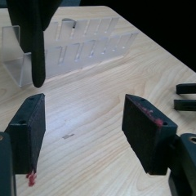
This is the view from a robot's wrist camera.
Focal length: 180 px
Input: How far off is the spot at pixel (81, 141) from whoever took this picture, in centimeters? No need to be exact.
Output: The spot at pixel (81, 141) sits 26cm from the camera.
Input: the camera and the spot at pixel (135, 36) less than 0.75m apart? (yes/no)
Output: yes
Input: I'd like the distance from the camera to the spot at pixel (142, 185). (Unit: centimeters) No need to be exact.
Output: The estimated depth of the spot at pixel (142, 185) from the camera is 25cm.
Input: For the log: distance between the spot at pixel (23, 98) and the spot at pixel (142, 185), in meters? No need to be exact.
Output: The Euclidean distance from the spot at pixel (23, 98) to the spot at pixel (142, 185) measures 0.21m.
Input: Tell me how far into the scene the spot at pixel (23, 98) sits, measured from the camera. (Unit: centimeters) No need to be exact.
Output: The camera is separated from the spot at pixel (23, 98) by 26cm.
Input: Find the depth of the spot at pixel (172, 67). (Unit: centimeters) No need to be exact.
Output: The spot at pixel (172, 67) sits 53cm from the camera.
